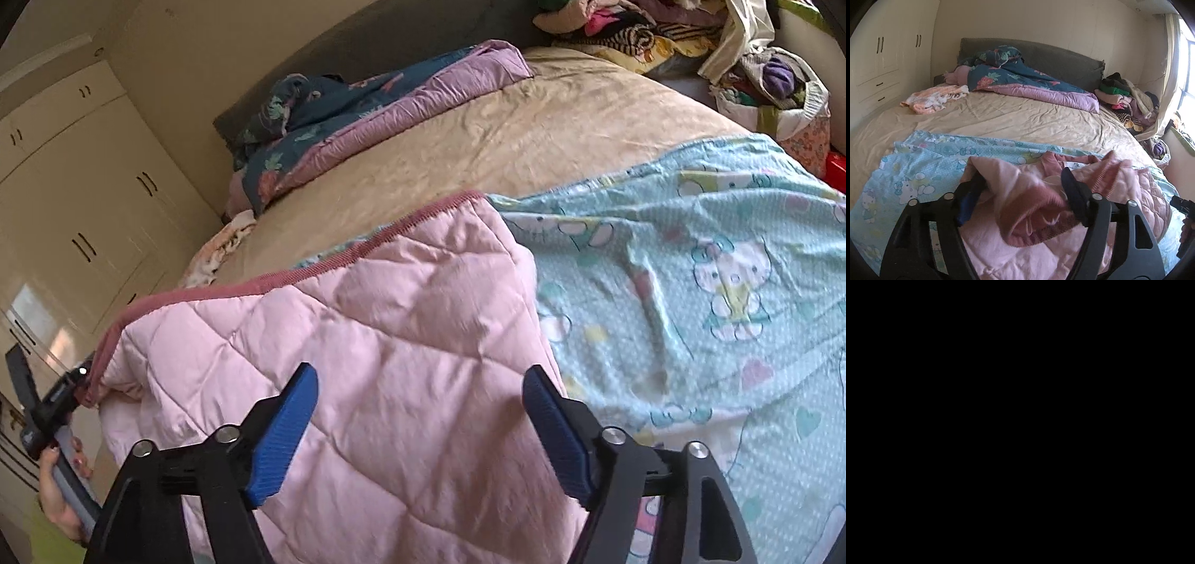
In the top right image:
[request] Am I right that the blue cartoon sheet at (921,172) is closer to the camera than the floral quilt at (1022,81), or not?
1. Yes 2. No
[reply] 1
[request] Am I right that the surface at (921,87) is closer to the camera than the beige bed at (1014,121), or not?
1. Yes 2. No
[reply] 2
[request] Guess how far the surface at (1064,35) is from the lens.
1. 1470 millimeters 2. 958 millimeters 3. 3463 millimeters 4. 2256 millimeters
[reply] 1
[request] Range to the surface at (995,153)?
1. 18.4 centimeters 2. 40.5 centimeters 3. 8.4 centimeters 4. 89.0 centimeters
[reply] 2
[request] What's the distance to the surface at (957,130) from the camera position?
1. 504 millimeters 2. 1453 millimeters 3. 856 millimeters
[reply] 1
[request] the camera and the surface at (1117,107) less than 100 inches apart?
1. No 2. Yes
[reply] 2
